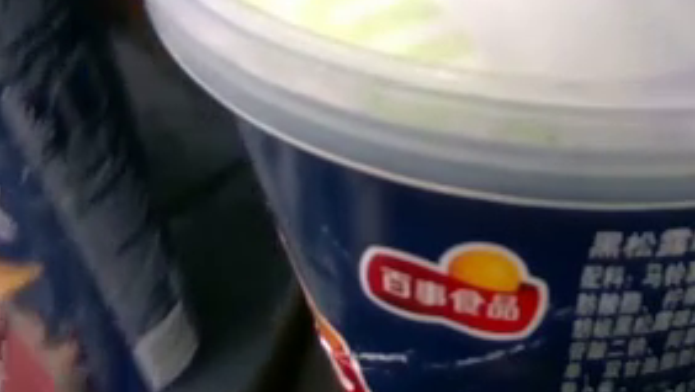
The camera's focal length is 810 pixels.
Q1. Looking at this photo, what's the depth of the spot at pixel [121, 35] in meters?
A1. 0.477

Q2. Checking: how far is the spot at pixel [166, 366] from my camera right now in meters?
A2. 0.305

Q3. Guess how far the spot at pixel [85, 205] is from the lens. Report lengths in meters.
A3. 0.233

Q4. Which is farther away in this picture, the spot at pixel [112, 193] or the spot at pixel [200, 230]?
A4. spot at pixel [200, 230]

Q5. how far away is the spot at pixel [85, 284] from the camera in this shot
Report lengths in meters.
A5. 0.254

Q6. So how far away from us is the spot at pixel [102, 191] in this picture in meters?
A6. 0.235

